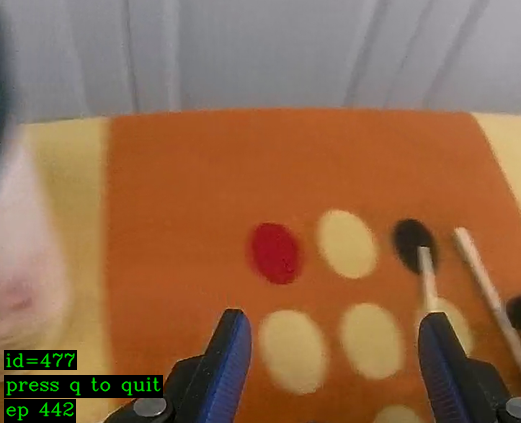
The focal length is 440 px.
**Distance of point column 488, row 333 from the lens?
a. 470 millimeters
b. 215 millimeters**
b

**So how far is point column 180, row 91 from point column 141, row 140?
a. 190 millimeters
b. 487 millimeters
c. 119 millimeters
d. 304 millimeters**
b

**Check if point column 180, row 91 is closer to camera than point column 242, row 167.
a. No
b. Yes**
a

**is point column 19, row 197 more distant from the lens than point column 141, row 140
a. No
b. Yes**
a

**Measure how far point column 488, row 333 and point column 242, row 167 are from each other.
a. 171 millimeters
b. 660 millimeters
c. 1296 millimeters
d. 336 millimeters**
a

